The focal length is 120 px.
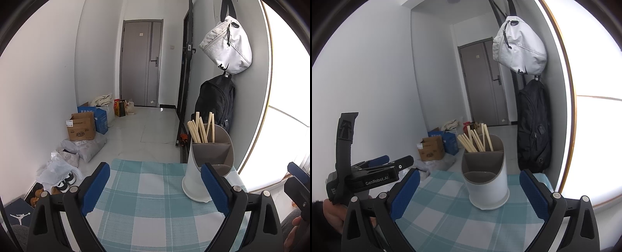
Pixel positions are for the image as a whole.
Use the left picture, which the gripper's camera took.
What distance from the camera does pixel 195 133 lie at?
26.3cm

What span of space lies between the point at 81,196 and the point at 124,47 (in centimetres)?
274.5

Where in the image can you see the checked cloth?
[147, 209]

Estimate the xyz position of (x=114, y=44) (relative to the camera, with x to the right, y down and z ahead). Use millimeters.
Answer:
(-797, -1757, 1825)

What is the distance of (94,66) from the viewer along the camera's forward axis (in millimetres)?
1360

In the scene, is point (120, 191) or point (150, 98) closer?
point (120, 191)

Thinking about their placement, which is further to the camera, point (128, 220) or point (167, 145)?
point (167, 145)

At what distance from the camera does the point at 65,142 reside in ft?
2.966

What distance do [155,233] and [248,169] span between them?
20.49 inches

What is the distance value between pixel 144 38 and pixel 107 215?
2735 mm

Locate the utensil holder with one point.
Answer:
(197, 179)

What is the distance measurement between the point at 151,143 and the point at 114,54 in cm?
195.4

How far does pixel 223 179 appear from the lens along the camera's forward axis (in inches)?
3.03

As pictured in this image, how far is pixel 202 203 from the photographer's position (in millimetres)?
256

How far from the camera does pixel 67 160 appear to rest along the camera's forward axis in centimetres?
79.6

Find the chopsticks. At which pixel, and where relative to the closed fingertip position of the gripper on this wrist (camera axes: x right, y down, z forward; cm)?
(201, 128), offset (11.5, -4.5, 14.5)

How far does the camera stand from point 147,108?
7.993 feet

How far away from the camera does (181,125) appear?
3.890ft

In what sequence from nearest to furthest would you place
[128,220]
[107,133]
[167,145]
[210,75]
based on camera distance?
[128,220] < [210,75] < [167,145] < [107,133]

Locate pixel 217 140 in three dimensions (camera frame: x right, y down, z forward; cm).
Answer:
(16.3, 2.2, 28.2)
